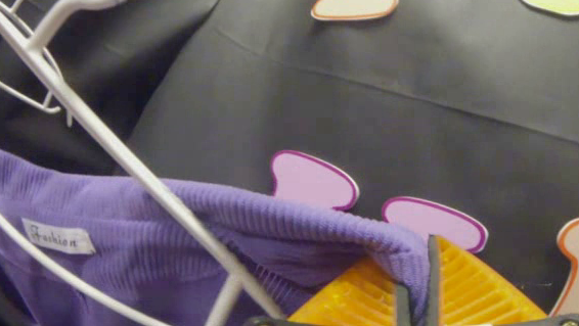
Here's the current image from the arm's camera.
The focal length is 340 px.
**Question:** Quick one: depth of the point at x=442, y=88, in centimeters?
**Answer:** about 35.5 centimeters

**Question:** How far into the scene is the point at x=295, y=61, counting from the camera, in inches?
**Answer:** about 19.5 inches

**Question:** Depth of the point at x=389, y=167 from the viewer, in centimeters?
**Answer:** about 37.1 centimeters

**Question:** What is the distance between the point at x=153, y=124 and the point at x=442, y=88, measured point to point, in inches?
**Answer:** about 21.6 inches

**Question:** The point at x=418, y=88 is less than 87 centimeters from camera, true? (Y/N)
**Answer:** Y

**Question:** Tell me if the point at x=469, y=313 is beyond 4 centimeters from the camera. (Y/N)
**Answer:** Y

